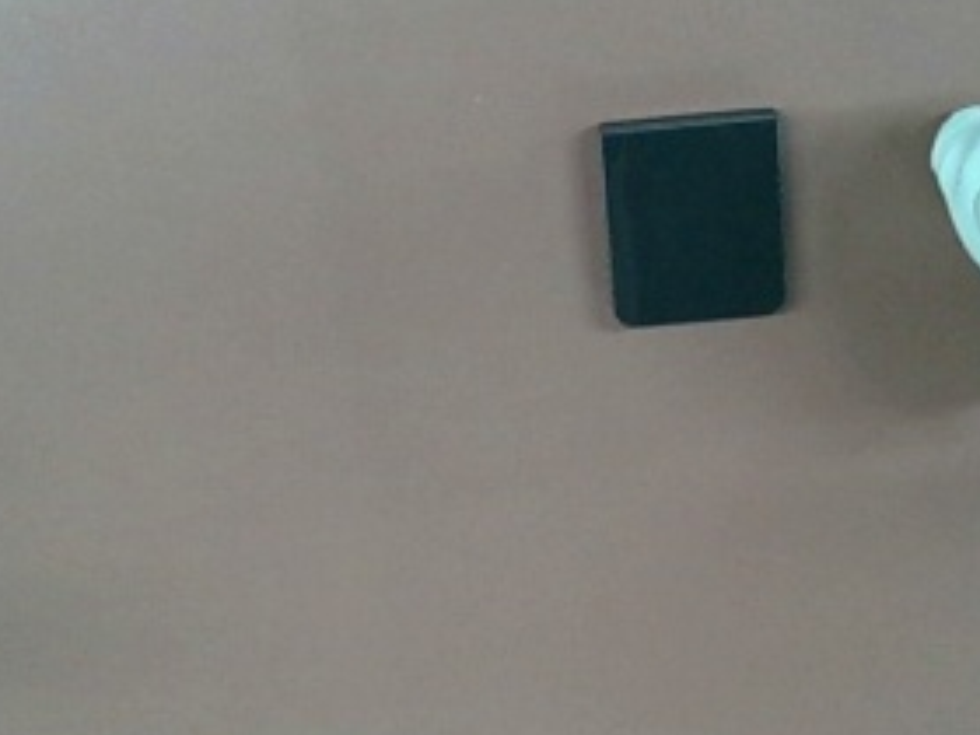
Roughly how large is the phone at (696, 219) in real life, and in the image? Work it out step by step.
True size ≈ 8.4 cm
Edges: (689, 117), (704, 323)
Apparent size = √((704 - 689)² + (323 - 117)²) = 207 px
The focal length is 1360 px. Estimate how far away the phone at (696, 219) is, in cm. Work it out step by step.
Distance from the camera = focal length · true size / apparent size = 1360 · 8.4 / 207 = 55.2 cm
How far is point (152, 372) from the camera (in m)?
0.592
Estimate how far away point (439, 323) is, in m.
0.580
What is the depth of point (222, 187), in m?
0.570
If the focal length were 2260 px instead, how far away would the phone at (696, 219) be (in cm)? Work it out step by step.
Distance from the camera = focal length · true size / apparent size = 2260 · 8.4 / 207 = 91.7 cm
